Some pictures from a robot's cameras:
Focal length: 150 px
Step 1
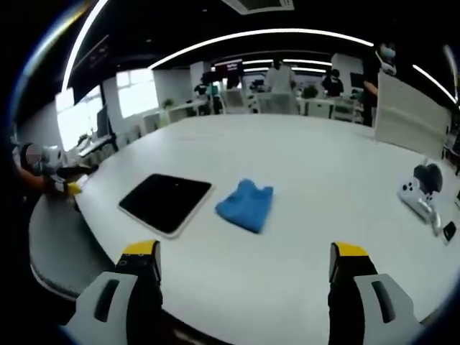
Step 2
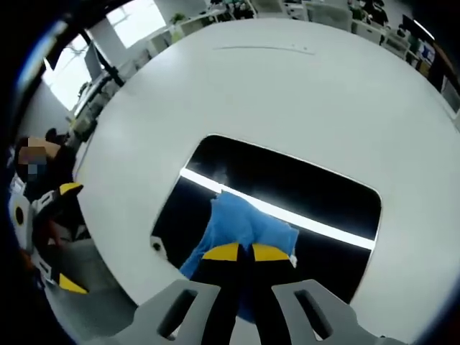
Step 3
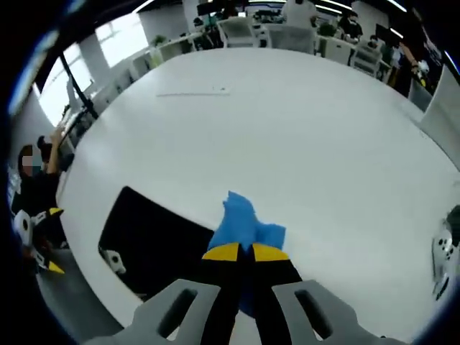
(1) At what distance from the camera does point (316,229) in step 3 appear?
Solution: About 17.7 centimeters
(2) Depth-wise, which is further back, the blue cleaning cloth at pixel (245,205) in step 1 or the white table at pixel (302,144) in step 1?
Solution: The white table
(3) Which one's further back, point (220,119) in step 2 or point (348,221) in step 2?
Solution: Point (220,119) in step 2
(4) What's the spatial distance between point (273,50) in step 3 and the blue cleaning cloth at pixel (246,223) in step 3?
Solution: About 90.8 centimeters
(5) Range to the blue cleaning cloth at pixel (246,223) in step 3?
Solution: About 11.5 centimeters
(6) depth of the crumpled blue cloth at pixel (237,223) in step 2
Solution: About 11.5 centimeters
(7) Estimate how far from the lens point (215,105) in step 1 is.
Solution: About 435.8 centimeters
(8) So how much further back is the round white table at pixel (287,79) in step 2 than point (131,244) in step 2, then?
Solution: About 5.5 centimeters
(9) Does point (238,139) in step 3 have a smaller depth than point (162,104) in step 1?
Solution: Yes
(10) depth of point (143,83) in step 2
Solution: About 35.6 centimeters
